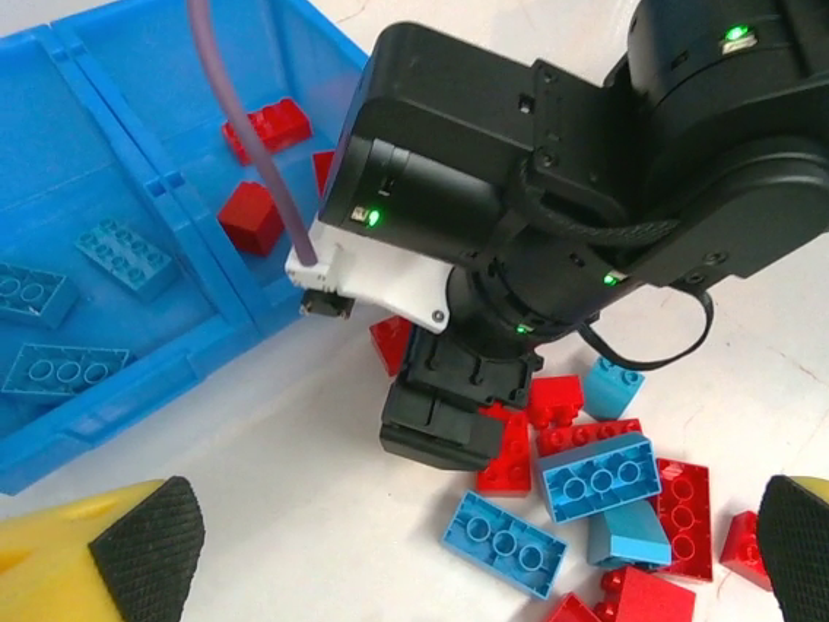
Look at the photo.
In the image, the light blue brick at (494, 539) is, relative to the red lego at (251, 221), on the right.
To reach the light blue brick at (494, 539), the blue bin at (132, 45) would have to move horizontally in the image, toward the right.
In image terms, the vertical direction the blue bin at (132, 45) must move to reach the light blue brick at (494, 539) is down.
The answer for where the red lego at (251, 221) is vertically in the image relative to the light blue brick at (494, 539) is up.
